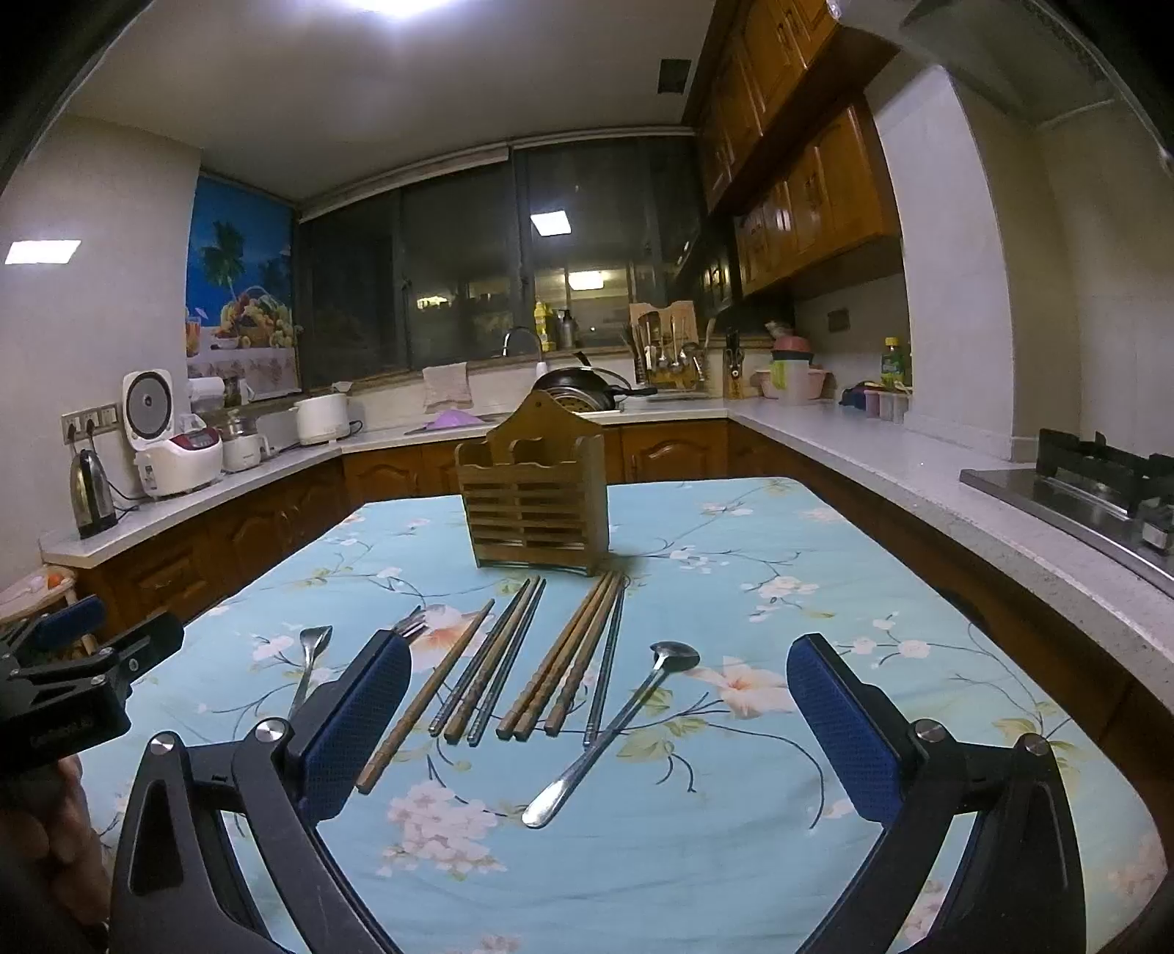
Say how far the rice cooker located at column 323, row 419 is from the light-blue floral cloth located at column 715, row 829. Use inches. Digits only.
80.0
Set the gripper width for the slatted wooden utensil holder located at column 532, row 481: how wide is it? Use inches. Digits only.
6.2
From this vantage point, how far off is the slatted wooden utensil holder located at column 532, row 481? Use inches. Digits only.
17.5
In terms of distance to the camera, which is greater: the light-blue floral cloth or the rice cooker located at column 323, row 419?
rice cooker
